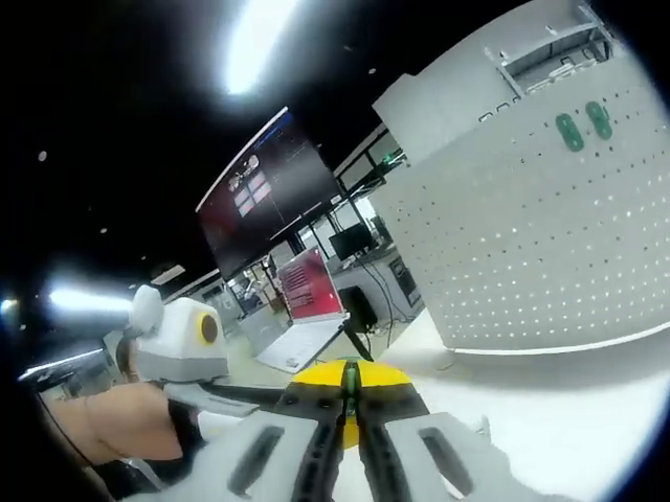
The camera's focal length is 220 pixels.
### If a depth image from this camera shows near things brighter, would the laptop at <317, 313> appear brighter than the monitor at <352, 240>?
yes

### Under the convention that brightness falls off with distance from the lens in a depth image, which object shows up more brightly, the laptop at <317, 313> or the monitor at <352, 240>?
the laptop

